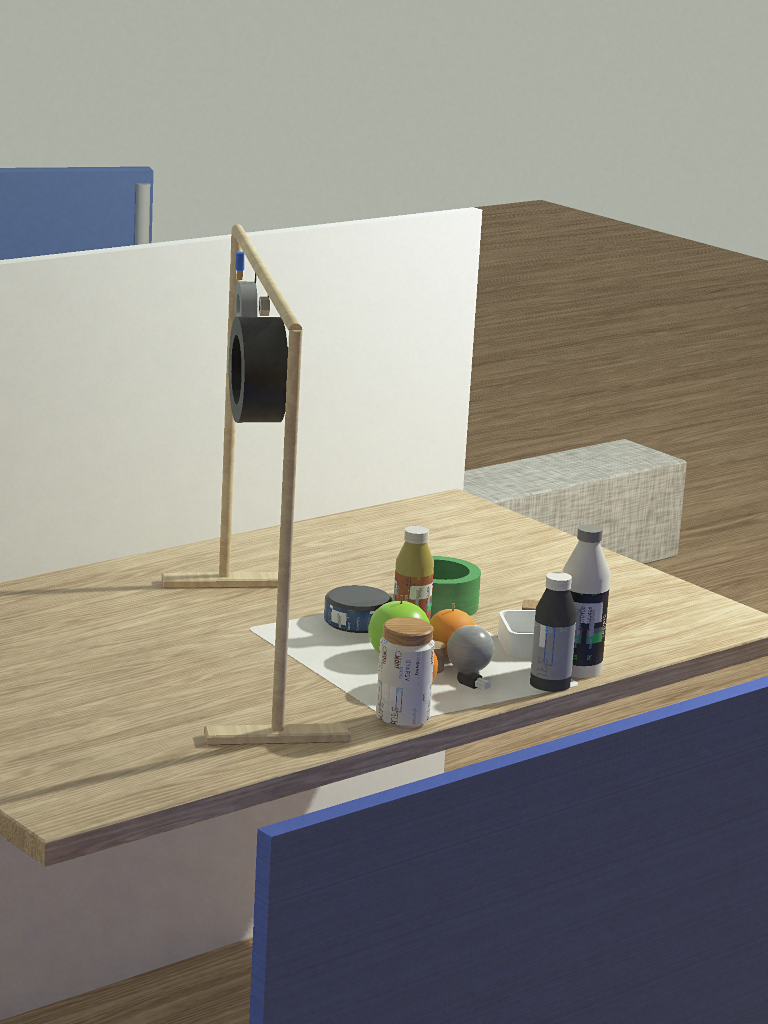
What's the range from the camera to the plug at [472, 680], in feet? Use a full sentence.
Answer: The plug at [472, 680] has a depth from the camera of 9.5 ft.
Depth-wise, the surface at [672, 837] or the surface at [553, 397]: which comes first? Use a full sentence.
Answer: Between the surface at [672, 837] and the surface at [553, 397], the one closer to the camera is the surface at [672, 837].
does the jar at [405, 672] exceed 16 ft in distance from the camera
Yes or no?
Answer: no
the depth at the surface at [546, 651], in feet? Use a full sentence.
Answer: Relative to the camera, the surface at [546, 651] sits at a depth of 9.5 ft.
